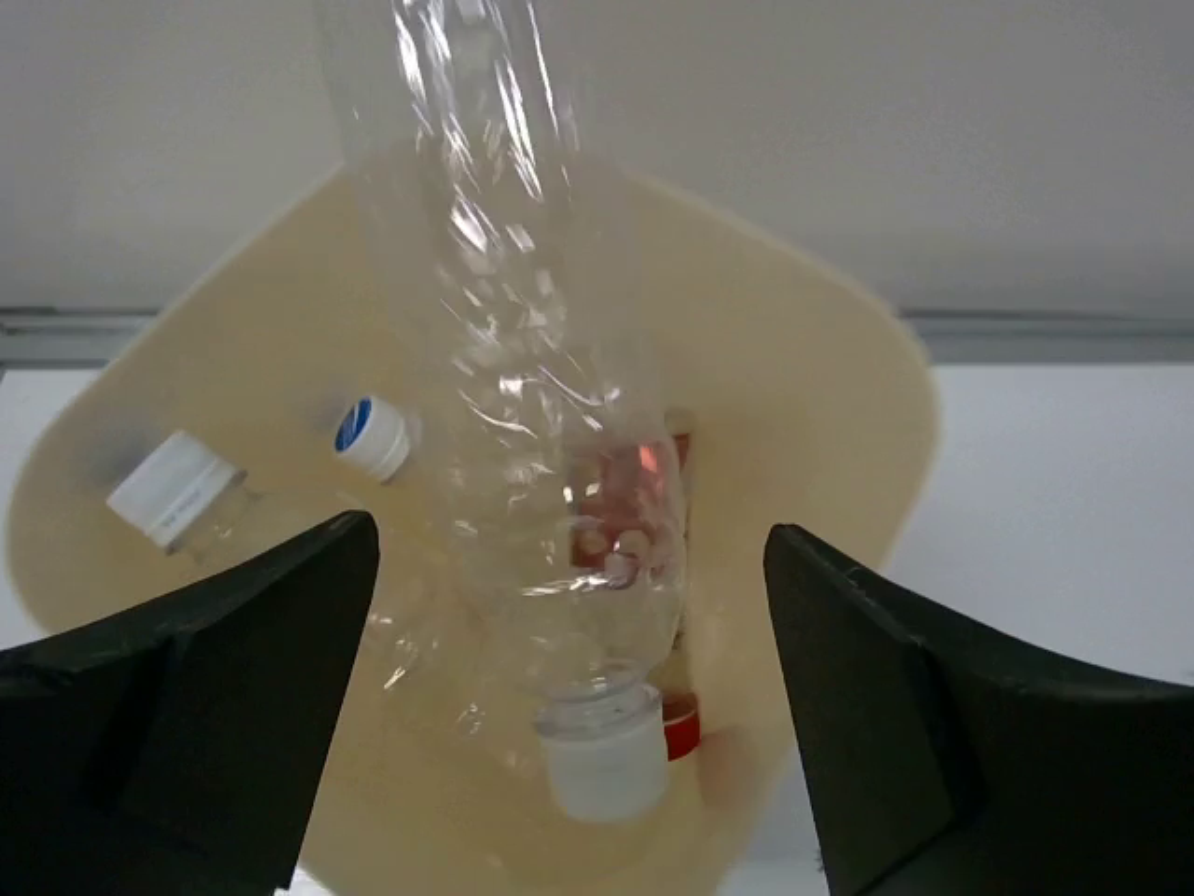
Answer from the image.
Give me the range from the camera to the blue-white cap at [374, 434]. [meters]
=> 0.287 m.
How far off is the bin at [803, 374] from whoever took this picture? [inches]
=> 9.4 in.
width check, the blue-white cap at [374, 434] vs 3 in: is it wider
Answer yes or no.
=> No.
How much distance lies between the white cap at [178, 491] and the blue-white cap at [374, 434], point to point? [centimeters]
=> 8.4 cm.
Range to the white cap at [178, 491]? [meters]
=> 0.214 m.
